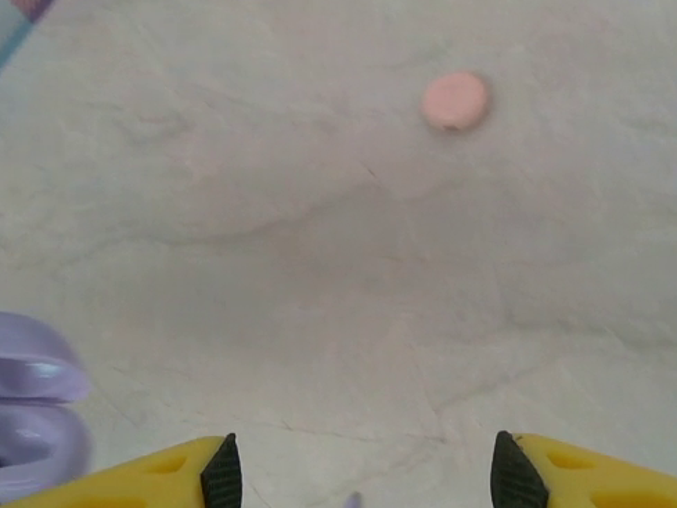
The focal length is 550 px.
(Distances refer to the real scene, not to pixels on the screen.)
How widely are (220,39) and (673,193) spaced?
0.432m

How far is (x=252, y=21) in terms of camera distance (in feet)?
1.798

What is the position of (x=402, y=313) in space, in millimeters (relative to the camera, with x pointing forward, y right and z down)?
(351, 41, 39)

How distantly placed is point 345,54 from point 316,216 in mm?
167

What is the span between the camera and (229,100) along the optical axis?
503 mm

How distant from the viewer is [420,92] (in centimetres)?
43.5

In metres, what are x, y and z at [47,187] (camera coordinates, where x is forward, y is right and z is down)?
(0.526, -0.277, -0.063)

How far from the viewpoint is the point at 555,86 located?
396mm

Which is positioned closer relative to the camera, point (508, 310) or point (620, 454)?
point (620, 454)

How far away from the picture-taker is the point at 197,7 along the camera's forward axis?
1.936 ft

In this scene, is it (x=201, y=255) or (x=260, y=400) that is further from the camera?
(x=201, y=255)

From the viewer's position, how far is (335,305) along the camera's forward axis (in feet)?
1.213

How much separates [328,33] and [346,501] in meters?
0.396

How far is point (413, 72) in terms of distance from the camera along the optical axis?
447 millimetres

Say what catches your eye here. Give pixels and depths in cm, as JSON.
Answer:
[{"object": "pink disc", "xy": [454, 100], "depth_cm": 39.9}]

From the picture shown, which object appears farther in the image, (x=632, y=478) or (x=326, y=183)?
(x=326, y=183)

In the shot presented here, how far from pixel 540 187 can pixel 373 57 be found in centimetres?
19.7

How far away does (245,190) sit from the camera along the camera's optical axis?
445 mm
